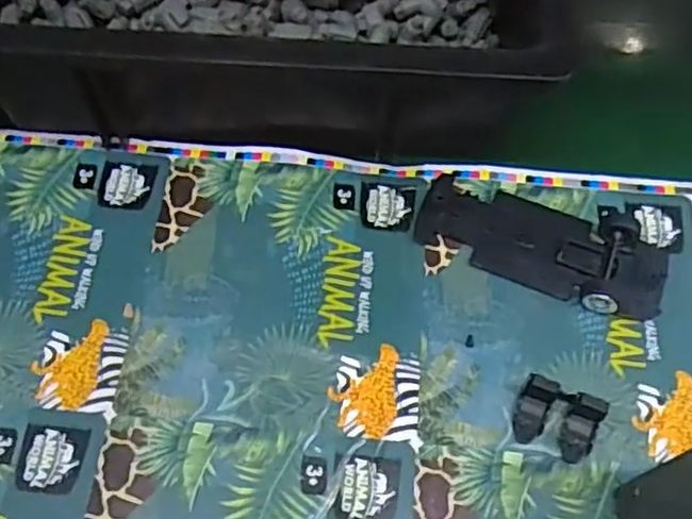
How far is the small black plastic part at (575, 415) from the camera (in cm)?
31.8
